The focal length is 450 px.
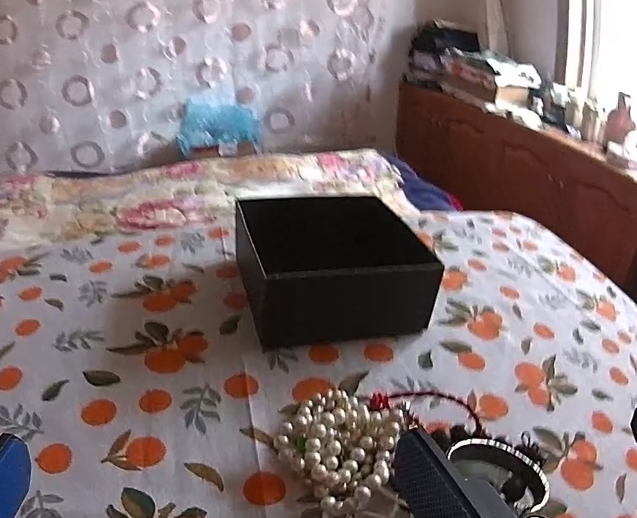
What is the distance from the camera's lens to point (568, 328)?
35.5 centimetres

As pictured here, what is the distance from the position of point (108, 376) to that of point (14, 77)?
200.3cm

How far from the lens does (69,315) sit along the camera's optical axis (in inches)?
11.80

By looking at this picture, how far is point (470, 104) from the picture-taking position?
1827 mm

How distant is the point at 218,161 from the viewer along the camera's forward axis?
1.446 metres

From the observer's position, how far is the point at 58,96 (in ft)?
5.582

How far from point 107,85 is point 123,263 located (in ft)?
5.868

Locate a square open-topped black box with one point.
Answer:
(334, 269)

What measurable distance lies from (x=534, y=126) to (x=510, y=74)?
0.883 ft

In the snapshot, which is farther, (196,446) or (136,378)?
(136,378)

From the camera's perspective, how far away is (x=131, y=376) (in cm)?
25.5

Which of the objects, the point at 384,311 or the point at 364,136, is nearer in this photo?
the point at 384,311

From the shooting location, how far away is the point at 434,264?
0.311m

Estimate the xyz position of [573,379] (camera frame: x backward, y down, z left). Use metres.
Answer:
(-0.297, 0.083, -0.201)

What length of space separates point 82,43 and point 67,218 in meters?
1.073

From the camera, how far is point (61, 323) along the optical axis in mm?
291

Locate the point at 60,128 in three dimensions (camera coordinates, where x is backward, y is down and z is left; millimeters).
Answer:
(-1777, -642, 1150)

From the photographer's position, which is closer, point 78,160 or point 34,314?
point 34,314
